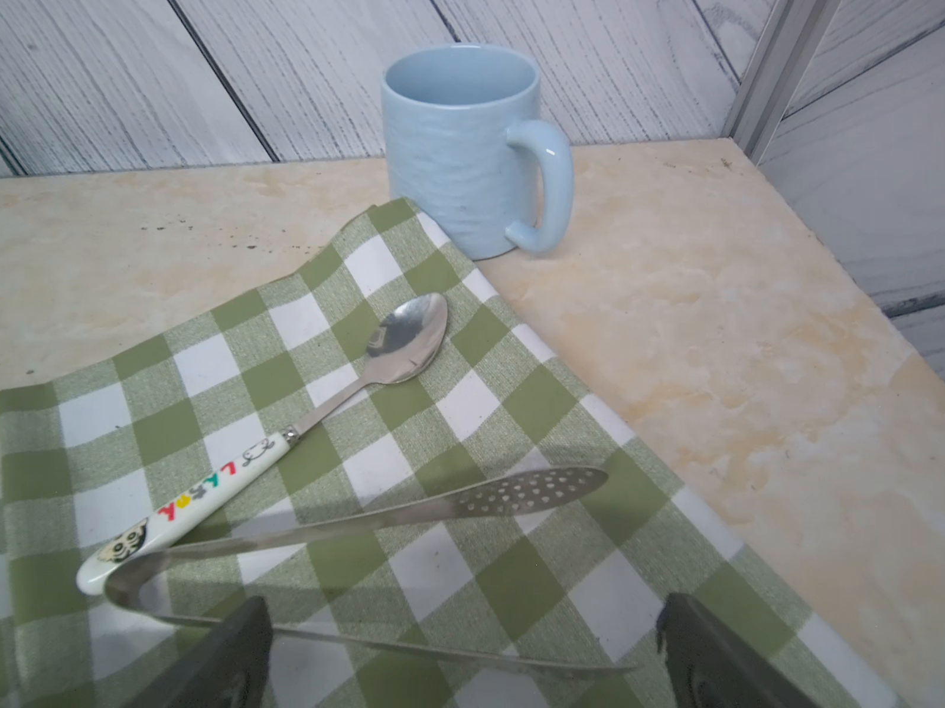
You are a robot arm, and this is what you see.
Comparing distances from the fingertips to the green checked cloth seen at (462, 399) and to the spoon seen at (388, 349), the shorter one belongs to the green checked cloth.
